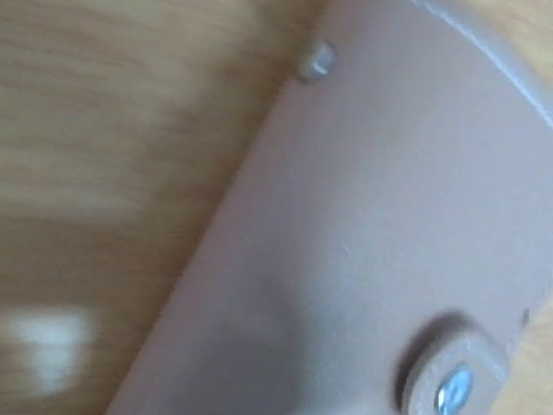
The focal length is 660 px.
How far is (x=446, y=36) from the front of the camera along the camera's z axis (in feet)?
0.337

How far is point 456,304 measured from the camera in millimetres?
119

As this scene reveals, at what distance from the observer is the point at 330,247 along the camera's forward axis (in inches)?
4.01

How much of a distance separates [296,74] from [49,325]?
5.5 cm

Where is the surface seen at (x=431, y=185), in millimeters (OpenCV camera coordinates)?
(25, -3, 108)

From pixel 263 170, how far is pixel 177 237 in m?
0.018

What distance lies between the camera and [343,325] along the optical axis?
0.106m

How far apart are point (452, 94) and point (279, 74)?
0.028m

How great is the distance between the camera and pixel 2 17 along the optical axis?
8.4cm

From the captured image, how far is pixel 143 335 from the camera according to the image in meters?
0.109

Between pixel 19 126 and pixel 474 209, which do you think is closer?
pixel 19 126

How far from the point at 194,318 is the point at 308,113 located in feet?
0.118

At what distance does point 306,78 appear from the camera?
0.103 meters

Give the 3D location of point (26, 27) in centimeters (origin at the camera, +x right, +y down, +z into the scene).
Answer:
(-3.3, -2.3, 8.6)

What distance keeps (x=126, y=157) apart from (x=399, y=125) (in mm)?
41

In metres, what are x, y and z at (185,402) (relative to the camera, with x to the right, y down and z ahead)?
(-0.014, 0.030, 0.099)

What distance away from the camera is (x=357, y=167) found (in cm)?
10.1

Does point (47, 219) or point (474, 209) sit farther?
point (474, 209)

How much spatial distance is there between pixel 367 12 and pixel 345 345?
5.2 centimetres

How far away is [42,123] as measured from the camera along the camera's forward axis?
91 mm
